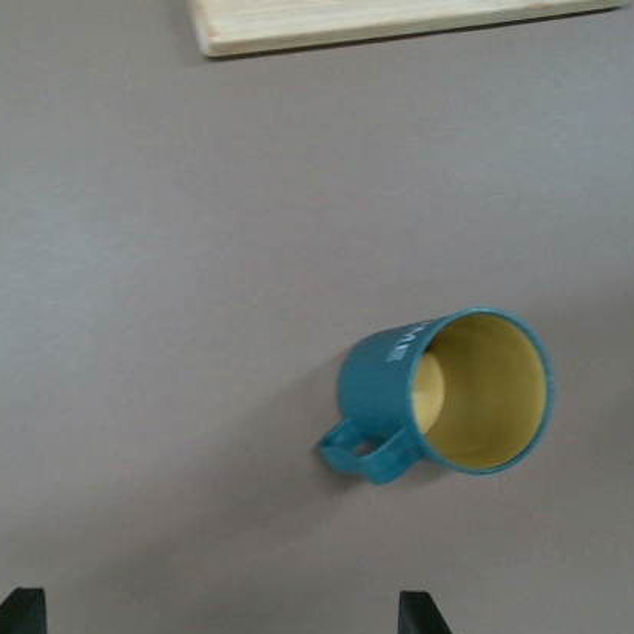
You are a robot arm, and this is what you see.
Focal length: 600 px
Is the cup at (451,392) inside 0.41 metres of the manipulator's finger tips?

Yes.

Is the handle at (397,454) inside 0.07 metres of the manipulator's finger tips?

No.

